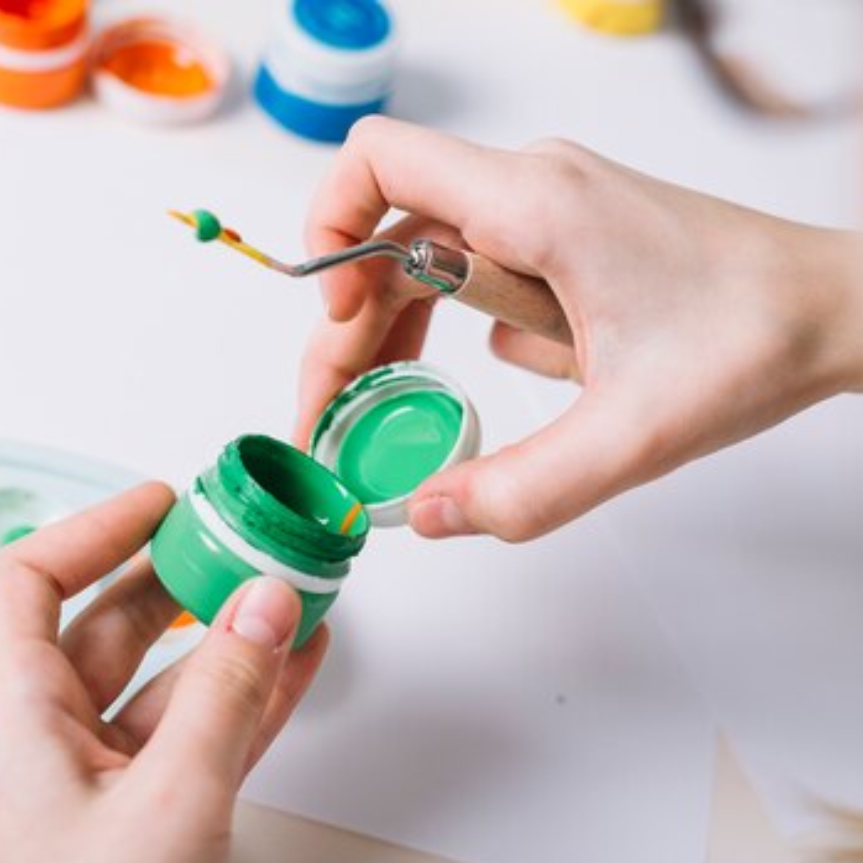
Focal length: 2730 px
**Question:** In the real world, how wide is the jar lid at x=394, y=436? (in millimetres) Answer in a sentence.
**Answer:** A grasp on the jar lid at x=394, y=436 requires a jaw opening of about 33 mm.

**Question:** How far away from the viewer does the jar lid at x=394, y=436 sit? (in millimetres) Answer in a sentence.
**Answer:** The camera is separated from the jar lid at x=394, y=436 by 592 mm.

